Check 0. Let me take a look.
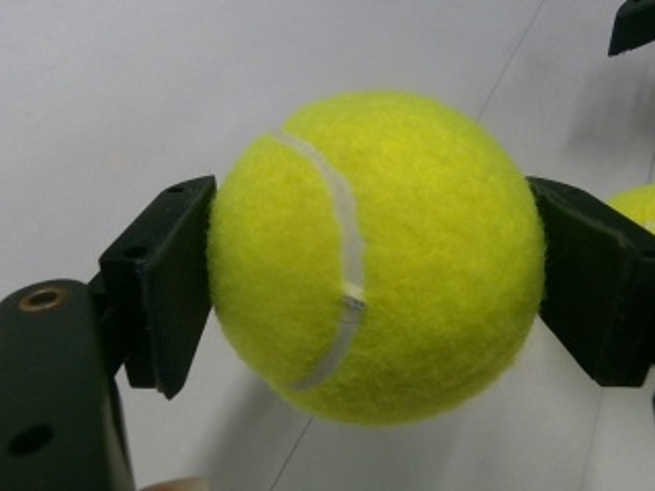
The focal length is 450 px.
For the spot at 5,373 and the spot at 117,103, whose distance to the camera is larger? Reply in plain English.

The spot at 117,103 is farther.

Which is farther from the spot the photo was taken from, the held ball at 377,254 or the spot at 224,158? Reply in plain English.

The spot at 224,158, I'd say.

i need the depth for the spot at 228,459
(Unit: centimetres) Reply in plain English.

That's 14 cm.

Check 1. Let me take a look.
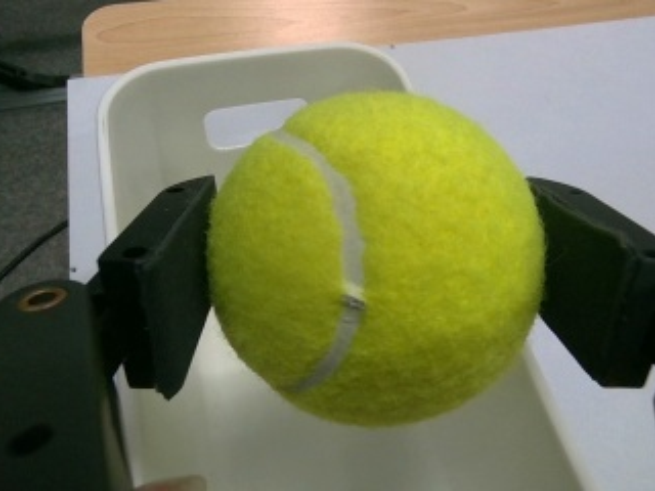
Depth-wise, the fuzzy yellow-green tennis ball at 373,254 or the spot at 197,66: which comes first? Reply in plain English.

Closer: the fuzzy yellow-green tennis ball at 373,254

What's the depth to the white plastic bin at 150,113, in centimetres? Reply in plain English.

Roughly 16 cm from the viewpoint.

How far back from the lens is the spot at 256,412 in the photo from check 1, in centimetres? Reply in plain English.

Close to 19 cm.

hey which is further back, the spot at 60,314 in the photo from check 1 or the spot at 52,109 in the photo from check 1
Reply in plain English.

The farther one is the spot at 52,109 in the photo from check 1.

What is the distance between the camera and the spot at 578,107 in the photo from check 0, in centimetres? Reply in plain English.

That's 25 cm.

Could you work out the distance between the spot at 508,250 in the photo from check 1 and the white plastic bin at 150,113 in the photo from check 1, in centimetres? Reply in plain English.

roughly 13 cm

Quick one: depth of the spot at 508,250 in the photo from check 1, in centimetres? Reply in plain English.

The spot at 508,250 in the photo from check 1 sits about 8 cm away.

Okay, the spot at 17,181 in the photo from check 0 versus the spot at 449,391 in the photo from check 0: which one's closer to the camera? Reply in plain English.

Looks like the spot at 449,391 in the photo from check 0.

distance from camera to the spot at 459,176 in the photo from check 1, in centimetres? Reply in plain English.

The spot at 459,176 in the photo from check 1 sits about 8 cm away.

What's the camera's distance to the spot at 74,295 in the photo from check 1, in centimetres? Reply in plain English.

Roughly 7 cm.

